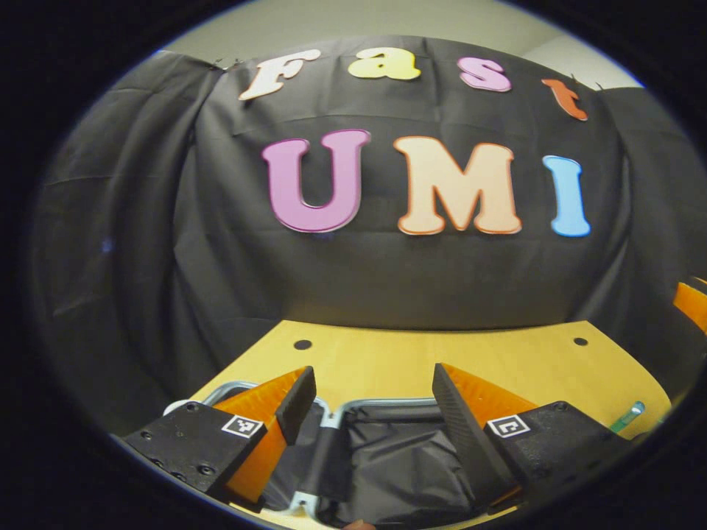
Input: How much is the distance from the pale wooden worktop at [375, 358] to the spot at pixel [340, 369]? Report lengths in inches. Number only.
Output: 3.9
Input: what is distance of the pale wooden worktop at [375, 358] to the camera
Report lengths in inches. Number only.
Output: 21.6
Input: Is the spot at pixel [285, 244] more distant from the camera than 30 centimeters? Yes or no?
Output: Yes.
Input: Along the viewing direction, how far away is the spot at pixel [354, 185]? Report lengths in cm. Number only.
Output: 59.2
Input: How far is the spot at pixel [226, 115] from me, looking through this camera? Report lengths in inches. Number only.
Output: 22.8
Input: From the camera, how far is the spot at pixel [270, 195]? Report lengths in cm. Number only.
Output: 64.6
